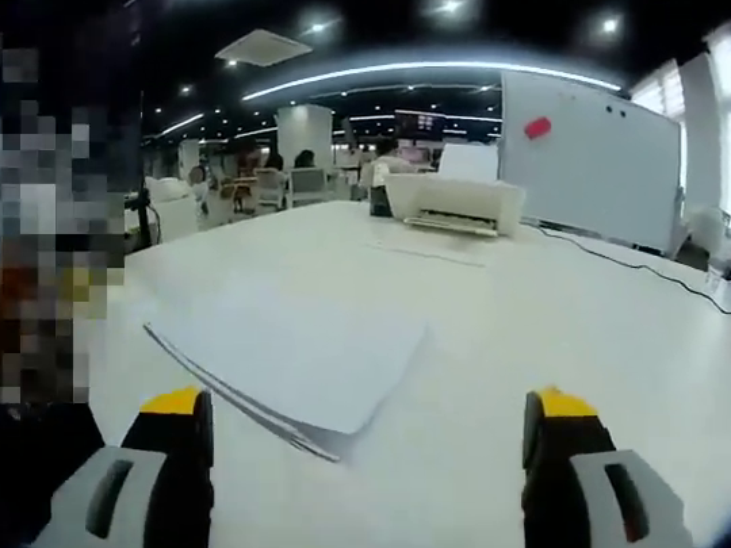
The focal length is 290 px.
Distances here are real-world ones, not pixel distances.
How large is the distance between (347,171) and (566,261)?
343.8 cm

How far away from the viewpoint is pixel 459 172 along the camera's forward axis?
96.2cm

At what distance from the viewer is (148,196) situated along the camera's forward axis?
74.8 centimetres

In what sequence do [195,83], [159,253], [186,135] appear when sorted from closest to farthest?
[159,253] < [195,83] < [186,135]

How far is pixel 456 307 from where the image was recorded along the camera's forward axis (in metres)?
0.357

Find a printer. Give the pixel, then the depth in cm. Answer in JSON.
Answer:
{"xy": [454, 203], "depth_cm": 78.9}

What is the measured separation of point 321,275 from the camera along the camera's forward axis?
17.82 inches

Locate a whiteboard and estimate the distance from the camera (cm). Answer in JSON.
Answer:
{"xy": [592, 156], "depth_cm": 76.4}

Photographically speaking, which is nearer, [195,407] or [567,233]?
[195,407]

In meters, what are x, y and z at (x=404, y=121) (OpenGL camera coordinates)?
(0.425, 1.694, -2.817)

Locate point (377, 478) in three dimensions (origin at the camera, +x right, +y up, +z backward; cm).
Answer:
(0.7, -12.7, -14.4)

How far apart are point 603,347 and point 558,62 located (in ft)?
13.655

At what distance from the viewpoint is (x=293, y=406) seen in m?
0.198

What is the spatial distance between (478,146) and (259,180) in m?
3.508

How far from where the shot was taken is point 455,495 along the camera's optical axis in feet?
0.417

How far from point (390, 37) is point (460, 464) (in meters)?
3.880

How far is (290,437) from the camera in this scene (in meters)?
0.170

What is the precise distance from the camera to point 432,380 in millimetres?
232

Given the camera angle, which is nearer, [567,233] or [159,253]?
[159,253]
